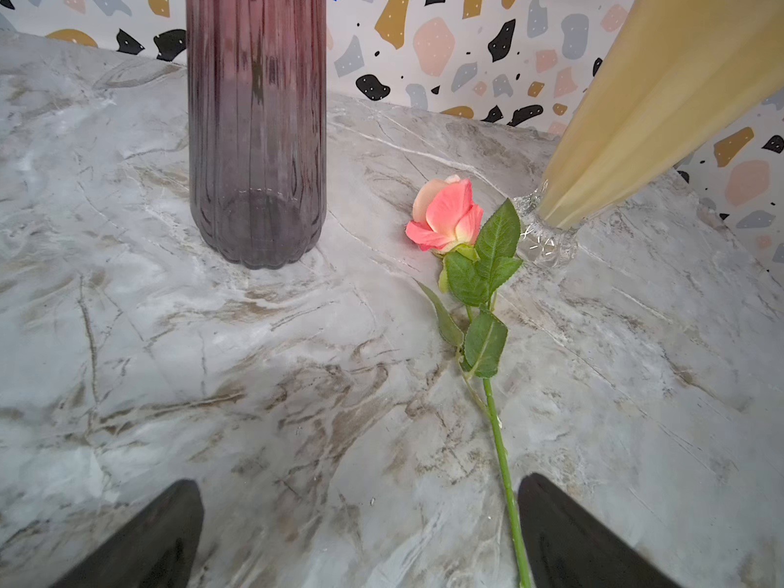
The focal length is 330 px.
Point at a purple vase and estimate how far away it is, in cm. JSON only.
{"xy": [254, 41], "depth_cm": 16.0}
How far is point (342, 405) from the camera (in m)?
0.22
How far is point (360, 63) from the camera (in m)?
0.43
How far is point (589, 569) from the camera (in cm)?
6.6
